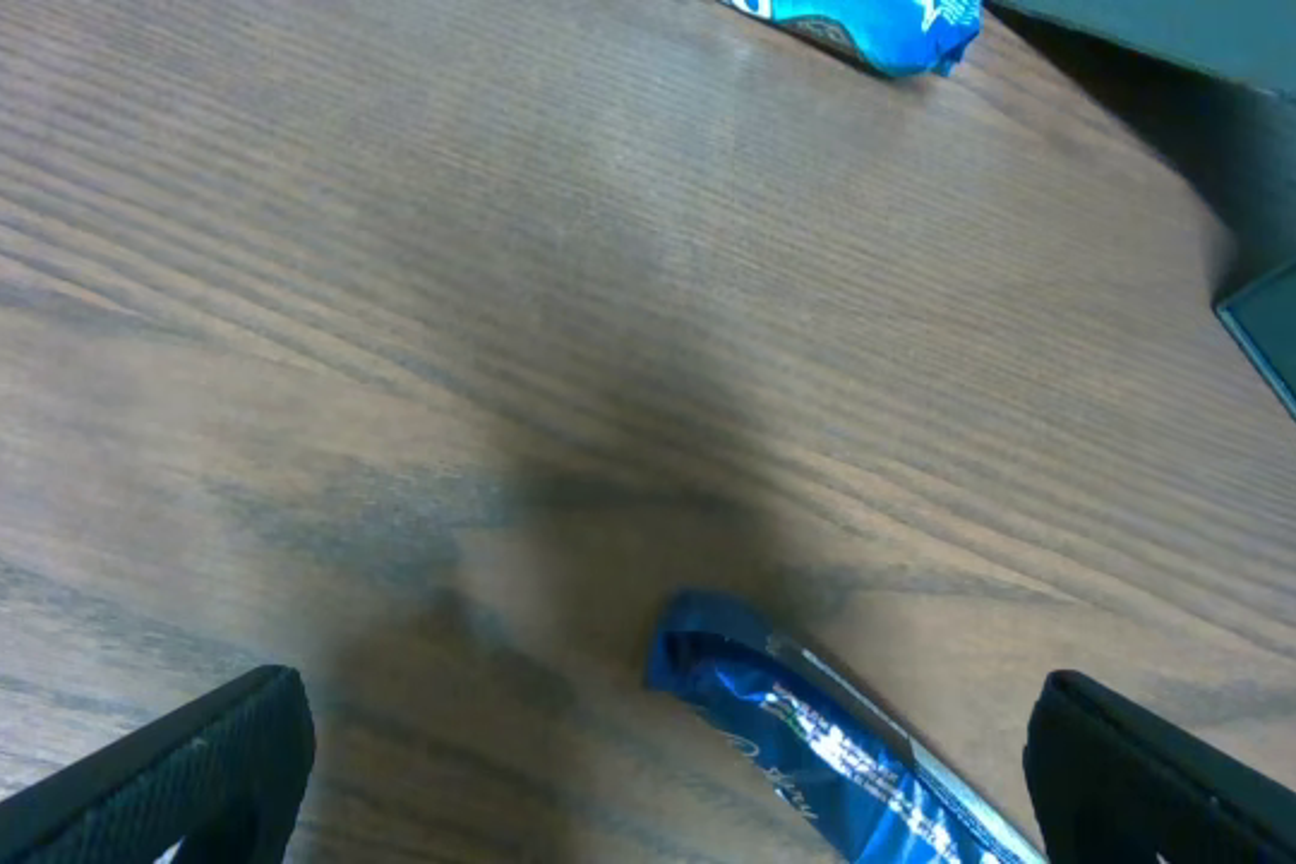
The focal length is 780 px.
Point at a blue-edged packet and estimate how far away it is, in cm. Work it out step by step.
Position in the image: (894, 812)
Endpoints: (793, 806), (878, 708)
Span in the image = sqrt((878 - 793)^2 + (806 - 708)^2) = 130 px
Real span ≈ 3.2 cm
Depth = focal length * real span / span in the image = 780 * 3.2 / 130 = 19.2 cm
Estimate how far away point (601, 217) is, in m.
0.240
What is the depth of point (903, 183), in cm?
27.6
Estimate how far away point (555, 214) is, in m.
0.236
